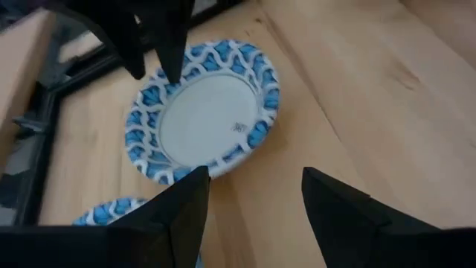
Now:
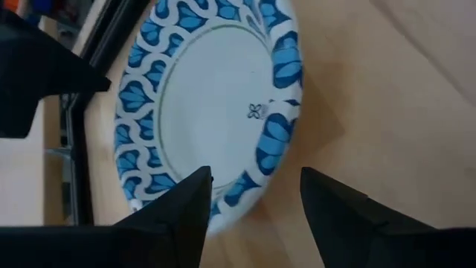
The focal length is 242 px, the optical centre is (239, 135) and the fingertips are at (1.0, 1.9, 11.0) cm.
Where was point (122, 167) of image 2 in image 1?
[132, 138]
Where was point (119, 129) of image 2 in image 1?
[135, 113]
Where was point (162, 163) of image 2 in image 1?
[159, 146]
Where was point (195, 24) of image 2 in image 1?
[213, 68]
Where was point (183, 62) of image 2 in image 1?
[193, 88]
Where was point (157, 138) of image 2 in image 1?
[157, 129]
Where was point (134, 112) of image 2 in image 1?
[149, 106]
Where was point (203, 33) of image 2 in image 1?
[215, 74]
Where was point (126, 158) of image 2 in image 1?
[136, 133]
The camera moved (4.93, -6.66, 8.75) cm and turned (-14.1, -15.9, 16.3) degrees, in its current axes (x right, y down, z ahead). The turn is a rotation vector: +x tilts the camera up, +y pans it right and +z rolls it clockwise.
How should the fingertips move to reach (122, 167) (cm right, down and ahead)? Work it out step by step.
In image 1: (132, 138)
Lens distortion: small
With the camera's turn undone = (132, 138) rotated by (14.1, 15.9, -16.3) degrees = (200, 99)
Shift in x = 200 − 122 = 78 px
Pixels from centre = 200 − 239 = -39 px
Depth = (focal length × move right − pixels from centre × move ahead) ÷ shift = (242 × 4.93 − (-39) × 8.75) ÷ 78 = (1193.06 − (-341.25)) ÷ 78 = 1534.31 ÷ 78 = 19.7 cm
Right of the camera = (x − centre x) × depth ÷ focal length = (122 − 239) × 19.7 ÷ 242 = -9.5 cm
Down from the camera = (y − centre y) × depth ÷ focal length = (167 − 135) × 19.7 ÷ 242 = 2.6 cm
From the fingertips = (right, down, depth) − fingertips = (-9.5, 2.6, 19.7) − (1.0, 1.9, 11.0) = (-10.5, 0.7, 8.7) cm
Between the fingers? no
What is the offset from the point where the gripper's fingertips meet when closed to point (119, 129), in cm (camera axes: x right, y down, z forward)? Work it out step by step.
In image 1: (135, 113)
Lens distortion: small
With the camera's turn undone = (135, 113) rotated by (14.1, 15.9, -16.3) degrees = (195, 75)
Shift in x = 195 − 119 = 76 px
Pixels from centre = 195 − 239 = -44 px
Depth = (focal length × move right − pixels from centre × move ahead) ÷ shift = (242 × 4.93 − (-44) × 8.75) ÷ 76 = (1193.06 − (-385)) ÷ 76 = 1578.06 ÷ 76 = 20.8 cm
Right of the camera = (x − centre x) × depth ÷ focal length = (119 − 239) × 20.8 ÷ 242 = -10.3 cm
Down from the camera = (y − centre y) × depth ÷ focal length = (129 − 135) × 20.8 ÷ 242 = -0.5 cm
From the fingertips = (right, down, depth) − fingertips = (-10.3, -0.5, 20.8) − (1.0, 1.9, 11.0) = (-11.3, -2.4, 9.8) cm
Between the fingers? no
